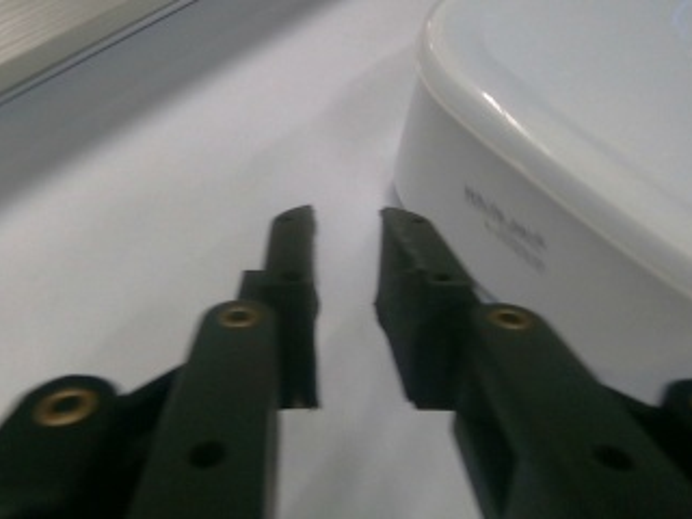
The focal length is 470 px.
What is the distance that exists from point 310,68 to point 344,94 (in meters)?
0.021

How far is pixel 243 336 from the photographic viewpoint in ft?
0.234

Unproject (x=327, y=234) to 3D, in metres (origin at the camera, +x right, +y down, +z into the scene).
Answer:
(-0.007, -0.009, 0.164)

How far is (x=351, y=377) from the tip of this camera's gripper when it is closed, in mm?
43

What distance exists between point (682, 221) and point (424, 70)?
0.067m

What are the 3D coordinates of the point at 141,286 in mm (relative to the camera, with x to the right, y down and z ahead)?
(-65, 9, 145)

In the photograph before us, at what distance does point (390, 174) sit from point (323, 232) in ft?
0.125

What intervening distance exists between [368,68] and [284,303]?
158 millimetres

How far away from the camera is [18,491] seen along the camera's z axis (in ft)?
0.153

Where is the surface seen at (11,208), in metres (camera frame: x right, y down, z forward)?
(-0.115, -0.018, 0.153)

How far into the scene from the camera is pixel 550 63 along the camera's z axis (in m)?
0.121

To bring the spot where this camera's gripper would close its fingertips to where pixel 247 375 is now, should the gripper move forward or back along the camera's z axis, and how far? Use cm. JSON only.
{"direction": "back", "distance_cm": 4.9}

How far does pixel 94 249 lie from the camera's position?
150 millimetres

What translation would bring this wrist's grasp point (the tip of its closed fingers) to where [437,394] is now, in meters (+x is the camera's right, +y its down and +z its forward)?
(0.014, 0.023, -0.023)

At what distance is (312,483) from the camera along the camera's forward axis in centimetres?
12.4

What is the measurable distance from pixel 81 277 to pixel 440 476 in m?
0.123

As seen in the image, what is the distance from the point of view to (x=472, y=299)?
0.083 metres

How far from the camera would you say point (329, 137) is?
0.187 m

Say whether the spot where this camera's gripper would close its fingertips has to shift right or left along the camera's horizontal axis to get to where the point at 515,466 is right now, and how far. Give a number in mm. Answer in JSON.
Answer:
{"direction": "right", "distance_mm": 18}

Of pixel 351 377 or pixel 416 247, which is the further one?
pixel 351 377

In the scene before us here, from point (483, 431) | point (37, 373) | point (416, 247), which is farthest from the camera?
point (37, 373)

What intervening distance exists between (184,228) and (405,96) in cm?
11.0

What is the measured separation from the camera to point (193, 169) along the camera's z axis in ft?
0.560

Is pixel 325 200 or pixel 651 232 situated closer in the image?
pixel 651 232

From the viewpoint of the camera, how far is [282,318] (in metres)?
0.083

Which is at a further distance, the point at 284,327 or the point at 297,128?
the point at 297,128

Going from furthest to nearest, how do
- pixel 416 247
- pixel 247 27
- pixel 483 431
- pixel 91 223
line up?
pixel 247 27
pixel 91 223
pixel 416 247
pixel 483 431
